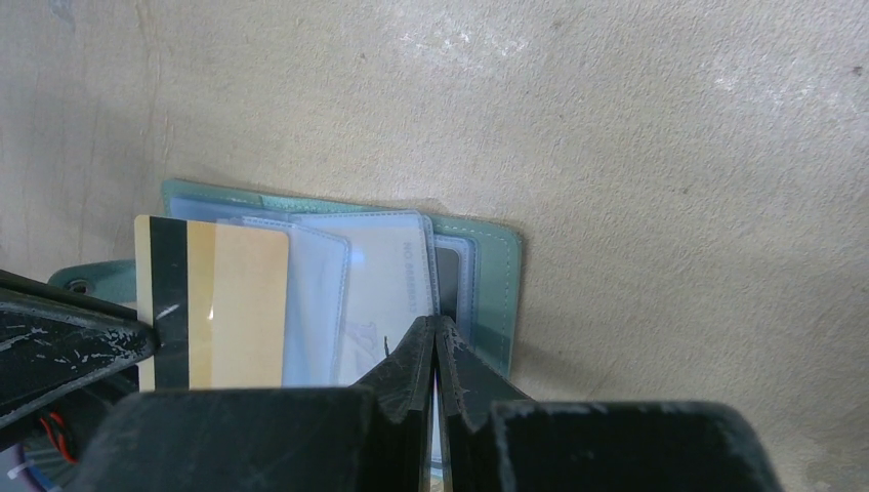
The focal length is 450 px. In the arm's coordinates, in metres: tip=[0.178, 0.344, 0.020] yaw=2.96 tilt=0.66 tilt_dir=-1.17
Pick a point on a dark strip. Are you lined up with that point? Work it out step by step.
Dark strip: pixel (448, 275)
Spot straight below the gripper: (451, 316)
Error right in the picture ≈ 0.001 m
Error up in the picture ≈ 0.017 m
Picture right, in the arm's axes = (cos(yaw), sin(yaw)) = (cos(2.96), sin(2.96)) = (-0.984, 0.181)
Picture up, in the arm's axes = (-sin(yaw), cos(yaw)) = (-0.181, -0.984)
Move = error right * picture right + error up * picture up = 0.001 * (-0.984, 0.181) + 0.017 * (-0.181, -0.984) = (-0.004, -0.017) m
New position = tip + move = (0.178, 0.344) + (-0.004, -0.017) = (0.174, 0.327) m
Distance to move = sqrt((-0.004)^2 + (-0.017)^2) = 0.017 m
Lined up (within 0.02 m)? 0.017 < 0.02, so yes
